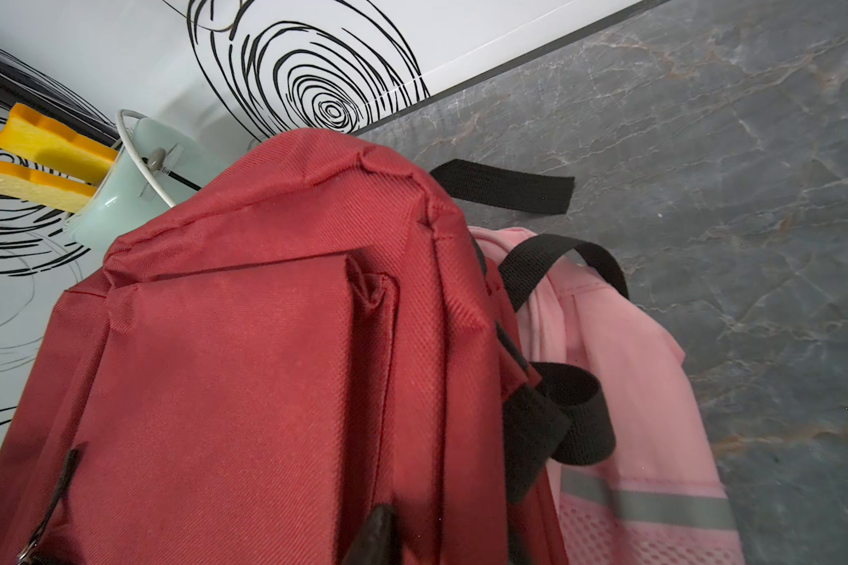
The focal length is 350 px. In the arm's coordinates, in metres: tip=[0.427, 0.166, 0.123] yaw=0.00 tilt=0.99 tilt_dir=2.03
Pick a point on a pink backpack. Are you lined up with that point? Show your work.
Pink backpack: pixel (646, 518)
Going straight down, the gripper lands at: (442, 480)
Error right in the picture ≈ 0.039 m
Error up in the picture ≈ -0.015 m
Picture right, in the arm's axes = (cos(yaw), sin(yaw)) = (cos(0.00), sin(0.00)) = (1.000, 0.000)
Picture up, in the arm's axes = (-sin(yaw), cos(yaw)) = (0.000, 1.000)
Move = error right × picture right + error up × picture up = 0.039 × (1.000, 0.000) + (-0.015) × (0.000, 1.000) = (0.039, -0.015) m
Target = tip + move = (0.427, 0.166) + (0.039, -0.015) = (0.466, 0.151) m
Length of the move = √(0.039² + (-0.015)²) = 0.042 m
Lined up (within 0.02 m)? 0.042 ≥ 0.02, so no
